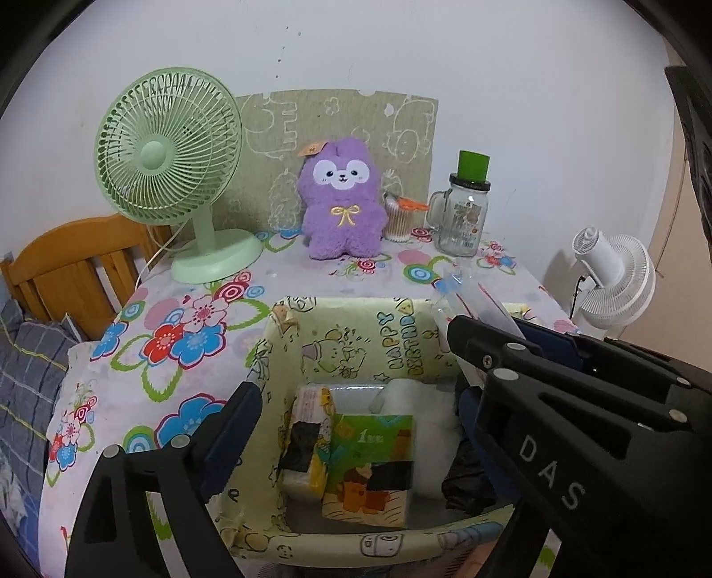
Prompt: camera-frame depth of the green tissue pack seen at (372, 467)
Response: 14.0 centimeters

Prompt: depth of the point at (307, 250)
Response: 46.5 centimeters

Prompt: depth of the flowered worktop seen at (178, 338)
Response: 28.4 centimeters

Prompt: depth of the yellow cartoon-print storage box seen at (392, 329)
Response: 19.6 centimeters

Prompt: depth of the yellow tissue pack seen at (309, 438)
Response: 14.9 centimeters

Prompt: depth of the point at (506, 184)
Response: 52.3 centimeters

